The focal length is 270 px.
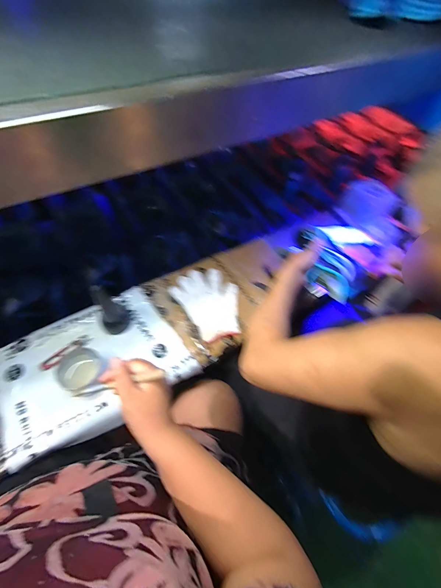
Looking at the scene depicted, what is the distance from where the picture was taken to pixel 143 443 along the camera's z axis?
34.1 centimetres

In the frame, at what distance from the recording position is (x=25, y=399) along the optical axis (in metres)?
0.53

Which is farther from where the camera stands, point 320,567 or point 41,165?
point 320,567

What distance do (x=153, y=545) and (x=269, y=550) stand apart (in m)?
0.13

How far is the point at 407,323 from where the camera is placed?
339 millimetres

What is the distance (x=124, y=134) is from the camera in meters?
0.37

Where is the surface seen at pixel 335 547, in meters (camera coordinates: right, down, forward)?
(0.392, 0.862, 0.923)

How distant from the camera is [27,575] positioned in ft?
0.67

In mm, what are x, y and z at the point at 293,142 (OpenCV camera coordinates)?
(321, -670, 1200)

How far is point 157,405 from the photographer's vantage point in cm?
35.3

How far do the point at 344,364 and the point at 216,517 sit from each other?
24.5 centimetres

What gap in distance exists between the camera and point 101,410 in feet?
1.75

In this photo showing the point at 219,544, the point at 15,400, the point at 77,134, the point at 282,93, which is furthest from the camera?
the point at 15,400

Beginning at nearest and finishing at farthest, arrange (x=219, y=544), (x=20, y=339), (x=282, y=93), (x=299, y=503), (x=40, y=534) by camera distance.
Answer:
(x=40, y=534) → (x=219, y=544) → (x=282, y=93) → (x=20, y=339) → (x=299, y=503)

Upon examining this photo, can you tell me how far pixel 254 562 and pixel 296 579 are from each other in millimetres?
41

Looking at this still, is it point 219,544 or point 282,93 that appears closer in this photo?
point 219,544

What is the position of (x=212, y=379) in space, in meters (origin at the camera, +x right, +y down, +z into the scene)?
(-0.019, 0.213, 0.677)

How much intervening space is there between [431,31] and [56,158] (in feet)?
3.08

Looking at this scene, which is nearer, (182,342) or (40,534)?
(40,534)

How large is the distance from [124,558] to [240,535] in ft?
0.45

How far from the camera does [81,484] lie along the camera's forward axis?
0.35 meters

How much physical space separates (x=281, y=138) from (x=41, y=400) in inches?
49.93

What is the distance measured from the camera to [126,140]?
37.7cm
